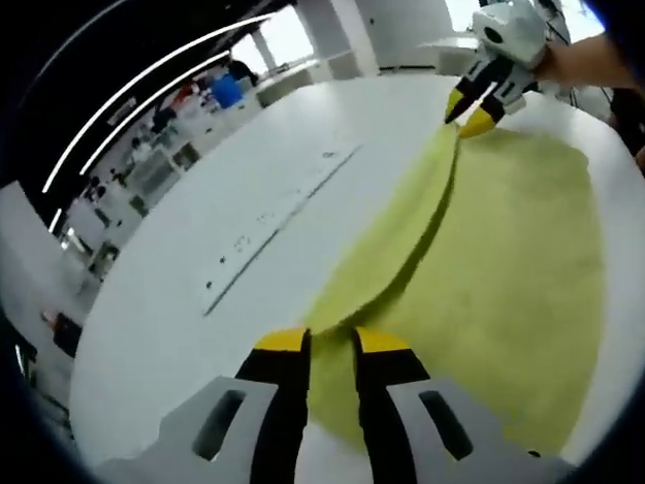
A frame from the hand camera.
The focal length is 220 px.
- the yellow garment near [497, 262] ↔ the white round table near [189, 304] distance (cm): 31.1
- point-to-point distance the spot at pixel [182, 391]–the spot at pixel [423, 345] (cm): 23.1
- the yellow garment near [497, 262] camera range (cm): 12.0
